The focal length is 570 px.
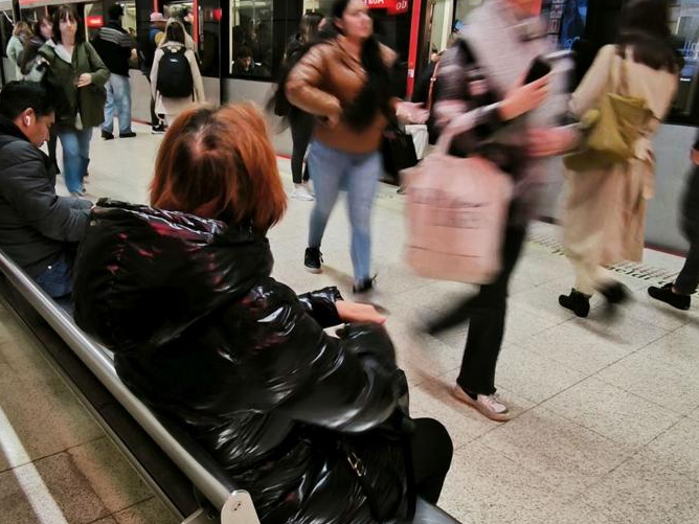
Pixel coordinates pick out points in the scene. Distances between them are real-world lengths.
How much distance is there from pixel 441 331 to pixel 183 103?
4741 mm

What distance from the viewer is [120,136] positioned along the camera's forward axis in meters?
8.04

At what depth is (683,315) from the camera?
11.1 feet

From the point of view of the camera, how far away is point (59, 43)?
17.5ft

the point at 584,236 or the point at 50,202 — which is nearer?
the point at 50,202

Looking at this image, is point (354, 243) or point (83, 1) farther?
point (83, 1)

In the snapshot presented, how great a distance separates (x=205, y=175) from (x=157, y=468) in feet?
1.83

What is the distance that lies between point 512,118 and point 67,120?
3835 mm

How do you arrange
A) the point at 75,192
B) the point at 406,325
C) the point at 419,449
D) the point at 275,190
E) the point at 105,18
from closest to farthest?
the point at 275,190, the point at 419,449, the point at 406,325, the point at 75,192, the point at 105,18

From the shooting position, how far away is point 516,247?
7.02ft

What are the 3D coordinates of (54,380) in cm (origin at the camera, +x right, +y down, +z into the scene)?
(-123, 48, 240)

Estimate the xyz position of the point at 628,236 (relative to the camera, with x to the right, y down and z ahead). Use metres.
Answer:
(1.38, -0.13, 2.85)

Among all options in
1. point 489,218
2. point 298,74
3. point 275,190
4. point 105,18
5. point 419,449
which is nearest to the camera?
point 275,190

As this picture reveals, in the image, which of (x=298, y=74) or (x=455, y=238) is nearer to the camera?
(x=455, y=238)

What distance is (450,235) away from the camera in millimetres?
2024

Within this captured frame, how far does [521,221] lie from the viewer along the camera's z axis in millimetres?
2123

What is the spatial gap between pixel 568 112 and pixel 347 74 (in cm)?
104

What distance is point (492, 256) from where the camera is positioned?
6.68 feet

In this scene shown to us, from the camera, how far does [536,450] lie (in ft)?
7.25

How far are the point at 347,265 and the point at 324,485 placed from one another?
2.77m

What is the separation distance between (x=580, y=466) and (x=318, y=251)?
6.56 ft

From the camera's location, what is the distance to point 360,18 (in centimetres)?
261

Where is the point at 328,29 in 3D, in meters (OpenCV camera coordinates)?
(-0.11, -1.16, 2.75)
